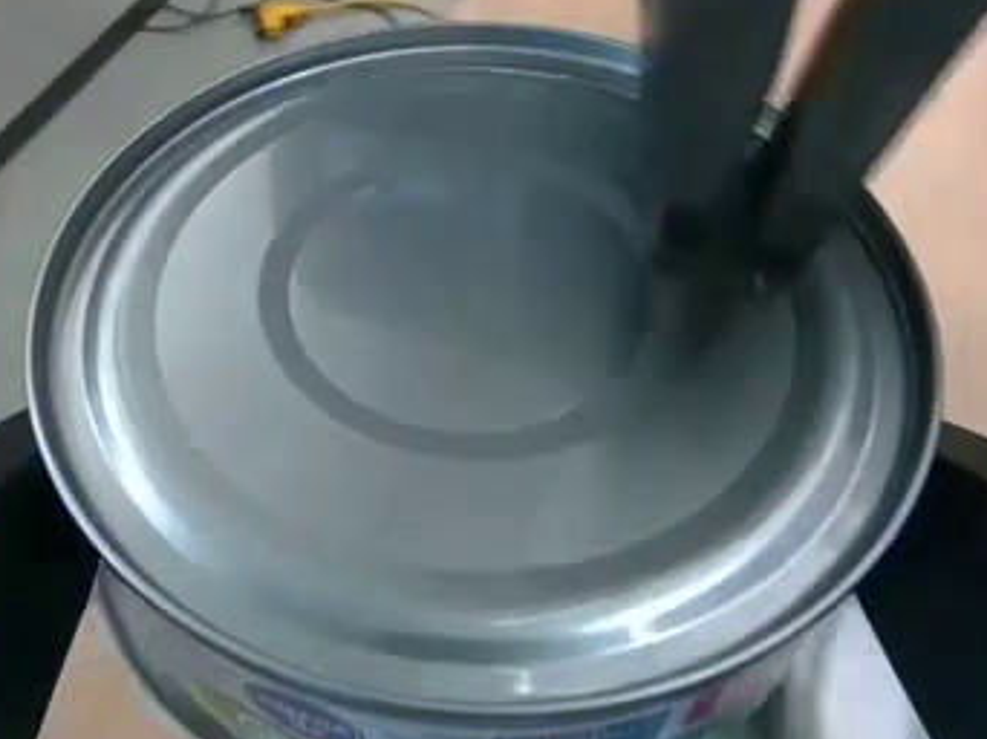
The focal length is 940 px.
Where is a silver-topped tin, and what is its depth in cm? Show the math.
Location: (477, 382)
Endpoints: (30, 396), (933, 396)
Size in the image = 933 - 30 = 903 px
Real size ≈ 8.0 cm
Depth = focal length * real size / size in the image = 940 * 8.0 / 903 = 8.3 cm
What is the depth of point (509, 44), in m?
0.108
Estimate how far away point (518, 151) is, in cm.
10.2
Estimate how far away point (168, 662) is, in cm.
8.1
